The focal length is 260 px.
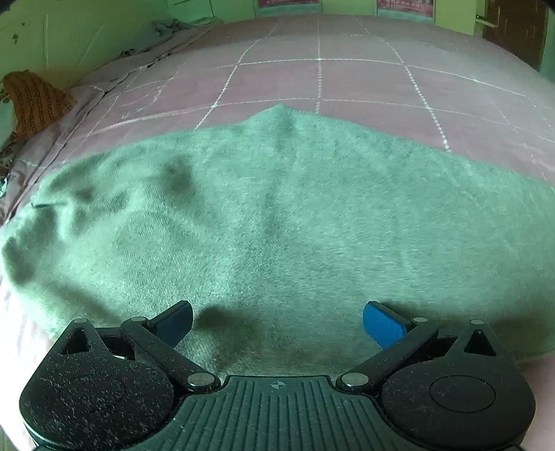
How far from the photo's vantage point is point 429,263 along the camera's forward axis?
0.155 meters

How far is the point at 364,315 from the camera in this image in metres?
0.134

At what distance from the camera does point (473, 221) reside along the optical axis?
0.549 ft

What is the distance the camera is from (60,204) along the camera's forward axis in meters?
0.208

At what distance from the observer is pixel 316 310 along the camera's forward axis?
14.9cm

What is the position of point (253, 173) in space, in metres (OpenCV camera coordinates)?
(-0.021, -0.045, 0.225)

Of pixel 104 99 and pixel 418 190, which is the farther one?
pixel 104 99

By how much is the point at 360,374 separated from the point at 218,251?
136mm

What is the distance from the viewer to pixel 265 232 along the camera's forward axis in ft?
0.614

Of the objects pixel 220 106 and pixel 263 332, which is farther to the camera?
pixel 220 106

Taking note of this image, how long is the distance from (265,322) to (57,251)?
220 millimetres

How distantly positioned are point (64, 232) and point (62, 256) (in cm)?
2.6

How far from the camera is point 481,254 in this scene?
0.149 metres

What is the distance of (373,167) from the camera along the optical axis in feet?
0.705

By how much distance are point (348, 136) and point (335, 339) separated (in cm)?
18.2

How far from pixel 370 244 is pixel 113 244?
0.202m

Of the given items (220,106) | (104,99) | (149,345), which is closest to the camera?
(149,345)

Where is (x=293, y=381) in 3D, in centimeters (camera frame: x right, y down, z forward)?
(0.4, 4.2, 6.2)

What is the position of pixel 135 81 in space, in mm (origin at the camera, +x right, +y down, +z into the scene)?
(-362, -377, 530)

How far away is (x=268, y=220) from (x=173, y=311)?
0.335 ft

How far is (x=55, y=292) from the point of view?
168 mm

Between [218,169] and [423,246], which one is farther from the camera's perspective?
[218,169]

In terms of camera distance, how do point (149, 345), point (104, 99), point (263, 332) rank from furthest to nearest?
1. point (104, 99)
2. point (263, 332)
3. point (149, 345)
